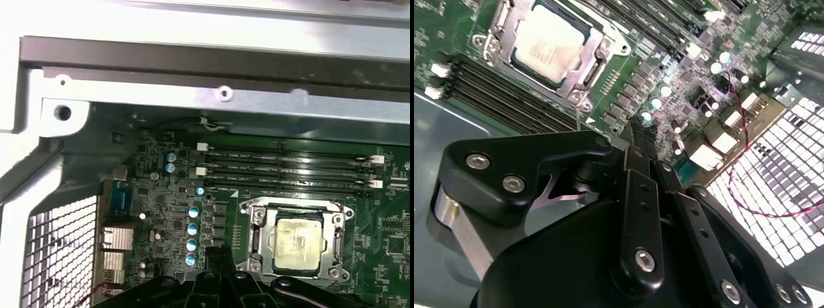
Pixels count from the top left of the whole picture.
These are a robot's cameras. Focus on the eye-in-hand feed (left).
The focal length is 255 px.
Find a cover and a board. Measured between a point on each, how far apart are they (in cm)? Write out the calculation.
Cover: at (331, 237), depth ≈ 21.9 cm
Board: at (159, 211), depth ≈ 22.5 cm
Difference across the image ≈ 15.1 cm
Depth difference = 22.5 − 21.9 = 0.6 cm
Straight-line distance = √(difference across the image² + depth difference²) = √(15.1² + 0.6²) = 15.1 cm
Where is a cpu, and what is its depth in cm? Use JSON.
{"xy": [296, 242], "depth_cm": 21.7}
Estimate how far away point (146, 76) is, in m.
0.078
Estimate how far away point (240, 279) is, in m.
0.108
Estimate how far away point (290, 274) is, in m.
0.219
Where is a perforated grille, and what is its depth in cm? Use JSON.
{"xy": [61, 256], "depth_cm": 14.4}
